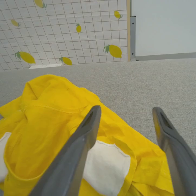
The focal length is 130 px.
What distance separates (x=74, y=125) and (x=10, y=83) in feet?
1.006

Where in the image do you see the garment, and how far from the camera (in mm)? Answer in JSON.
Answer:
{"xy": [51, 108], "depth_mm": 192}

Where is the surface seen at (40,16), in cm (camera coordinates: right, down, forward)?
(-32.4, -46.2, 81.1)

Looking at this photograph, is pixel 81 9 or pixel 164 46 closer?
pixel 81 9

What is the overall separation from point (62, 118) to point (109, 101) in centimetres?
11.1

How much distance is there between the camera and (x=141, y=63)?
395 mm

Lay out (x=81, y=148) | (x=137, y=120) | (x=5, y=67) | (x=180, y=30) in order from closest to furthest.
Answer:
(x=81, y=148) → (x=137, y=120) → (x=180, y=30) → (x=5, y=67)

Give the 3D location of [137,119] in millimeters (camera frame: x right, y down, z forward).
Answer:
(70, 37, 227)

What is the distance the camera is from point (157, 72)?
340 mm

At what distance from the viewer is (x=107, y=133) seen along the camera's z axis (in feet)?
0.616

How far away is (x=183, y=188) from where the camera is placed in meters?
0.051

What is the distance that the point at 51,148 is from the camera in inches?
6.80

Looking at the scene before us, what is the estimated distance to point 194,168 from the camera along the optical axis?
5.3 cm

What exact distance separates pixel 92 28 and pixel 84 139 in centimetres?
86.1

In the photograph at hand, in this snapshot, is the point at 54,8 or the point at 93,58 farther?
the point at 93,58

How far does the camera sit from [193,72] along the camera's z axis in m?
0.316

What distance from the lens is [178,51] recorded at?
1.006 metres

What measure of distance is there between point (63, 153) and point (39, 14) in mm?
938
